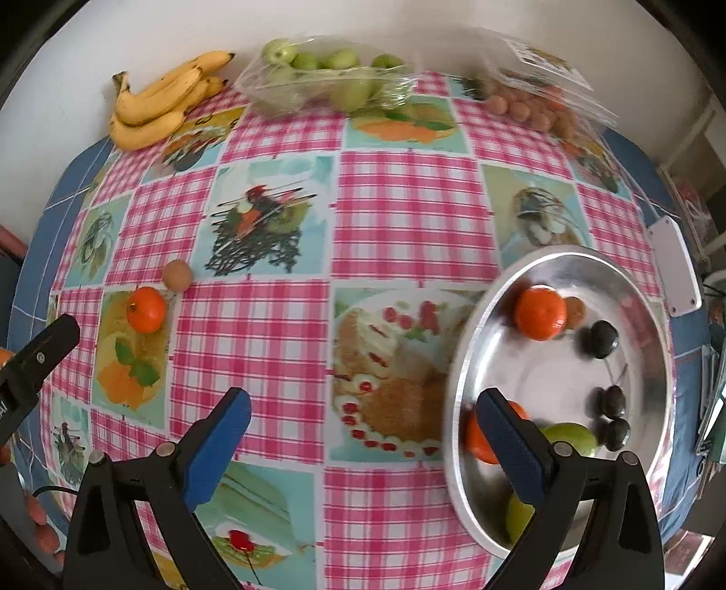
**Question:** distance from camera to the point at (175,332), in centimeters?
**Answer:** Roughly 18.4 cm

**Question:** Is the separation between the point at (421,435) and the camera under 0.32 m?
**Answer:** Yes

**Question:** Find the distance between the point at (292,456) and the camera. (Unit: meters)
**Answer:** Roughly 0.160 m

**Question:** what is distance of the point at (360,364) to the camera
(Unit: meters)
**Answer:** Roughly 0.175 m

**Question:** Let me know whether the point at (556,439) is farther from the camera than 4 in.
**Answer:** Yes

